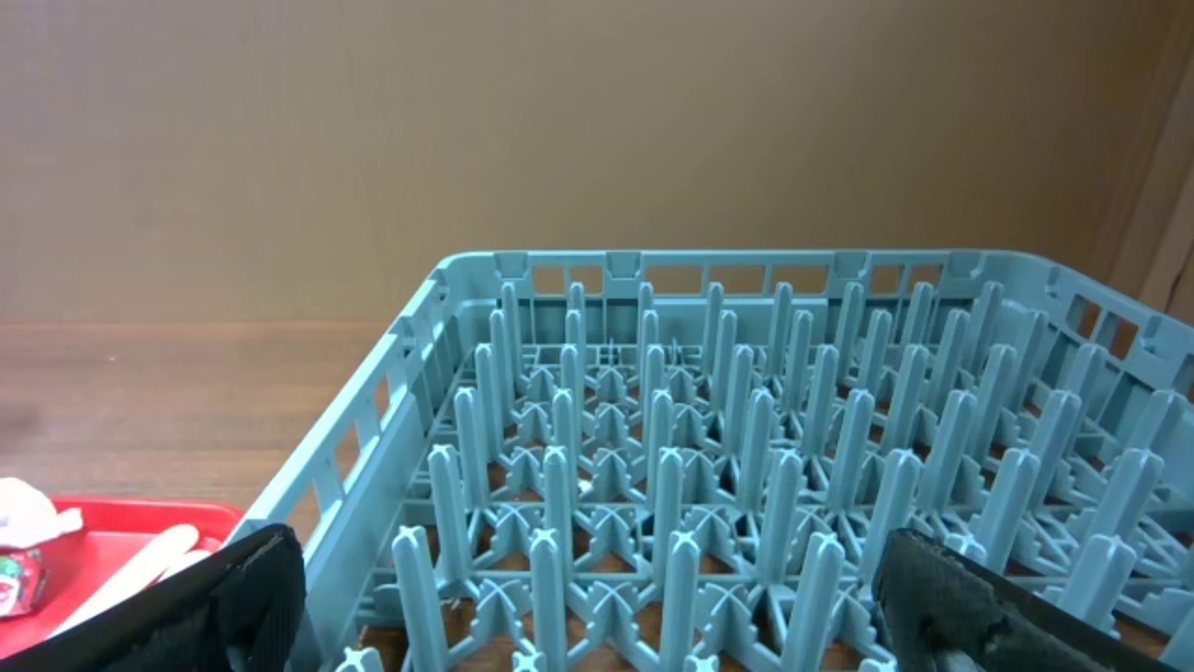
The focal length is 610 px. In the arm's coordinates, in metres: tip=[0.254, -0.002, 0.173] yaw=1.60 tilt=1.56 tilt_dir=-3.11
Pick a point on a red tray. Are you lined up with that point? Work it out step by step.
Red tray: at (84, 557)
Spot straight below the gripper: below the image
Gap right in the image: about -0.288 m
Gap up in the image: about 0.176 m
Image right, in the arm's axes = (cos(yaw), sin(yaw)) = (cos(1.60), sin(1.60)) = (-0.029, 1.000)
Image up, in the arm's axes = (-sin(yaw), cos(yaw)) = (-1.000, -0.029)
Move = gap right * image right + gap up * image up = -0.288 * (-0.029, 1.000) + 0.176 * (-1.000, -0.029) = (-0.168, -0.293) m
Goal = tip + move = (0.254, -0.002) + (-0.168, -0.293) = (0.086, -0.295) m
Distance to move = sqrt((-0.168)^2 + (-0.293)^2) = 0.338 m
Lined up (within 0.02 m)? 0.338 >= 0.02, so no
